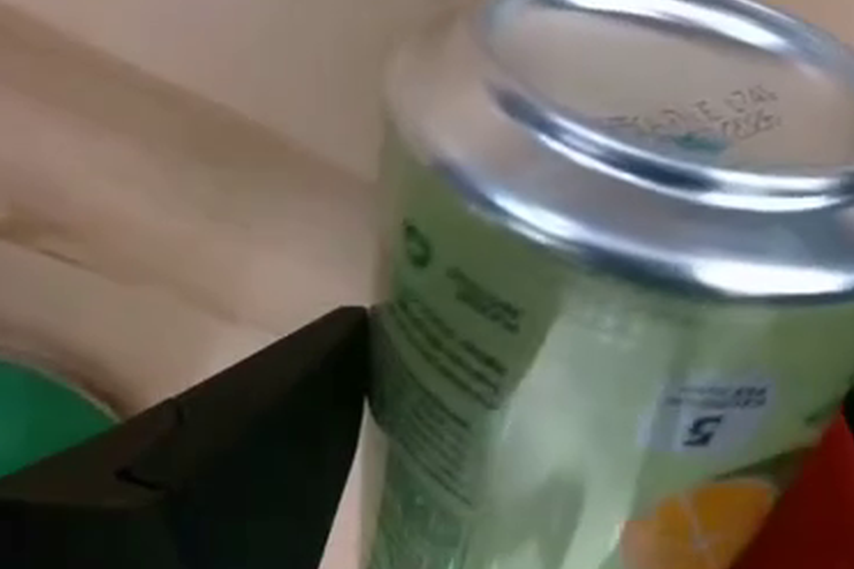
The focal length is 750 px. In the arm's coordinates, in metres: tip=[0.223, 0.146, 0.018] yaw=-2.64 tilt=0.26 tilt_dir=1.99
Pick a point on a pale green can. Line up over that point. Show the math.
Pale green can: pixel (613, 314)
Going straight down, the gripper lands at: (612, 330)
Gap right in the picture: about -0.002 m
Gap up in the picture: about 0.023 m
Picture right, in the arm's axes = (cos(yaw), sin(yaw)) = (cos(-2.64), sin(-2.64)) = (-0.877, -0.481)
Picture up, in the arm's axes = (-sin(yaw), cos(yaw)) = (0.481, -0.877)
Move = gap right * picture right + gap up * picture up = -0.002 * (-0.877, -0.481) + 0.023 * (0.481, -0.877) = (0.013, -0.019) m
Target = tip + move = (0.223, 0.146) + (0.013, -0.019) = (0.236, 0.127) m
Length of the move = sqrt(0.013^2 + (-0.019)^2) = 0.023 m
Lined up to begin with (within 0.02 m)? 0.023 >= 0.02, so no
